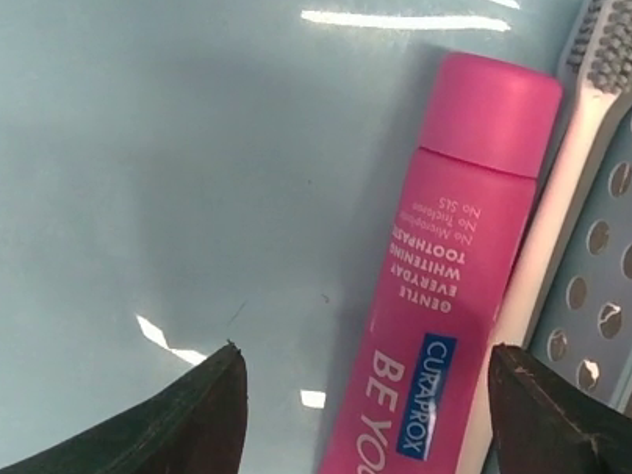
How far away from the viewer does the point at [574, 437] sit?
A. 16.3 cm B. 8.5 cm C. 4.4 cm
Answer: B. 8.5 cm
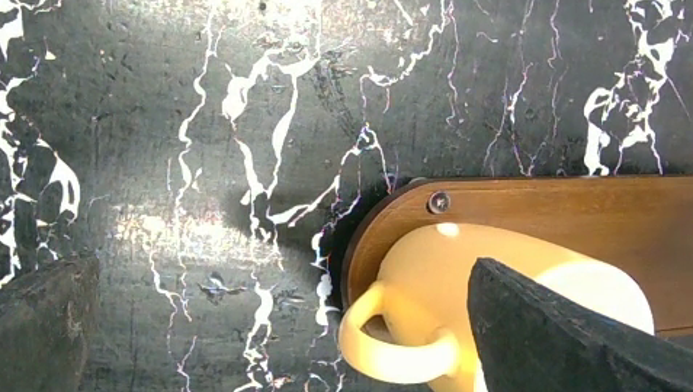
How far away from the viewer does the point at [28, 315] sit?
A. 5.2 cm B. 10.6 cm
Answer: B. 10.6 cm
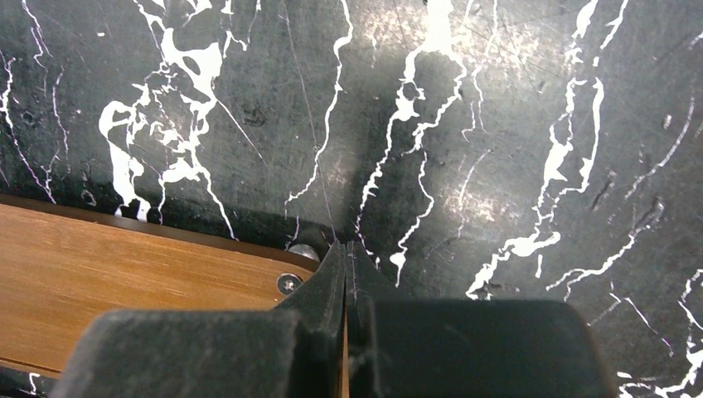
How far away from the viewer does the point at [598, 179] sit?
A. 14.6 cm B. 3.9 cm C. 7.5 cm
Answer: A. 14.6 cm
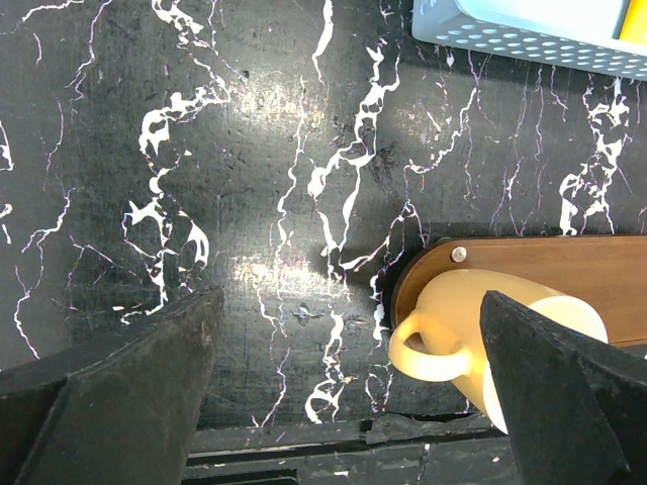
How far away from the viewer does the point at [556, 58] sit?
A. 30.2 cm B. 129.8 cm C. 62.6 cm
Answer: A. 30.2 cm
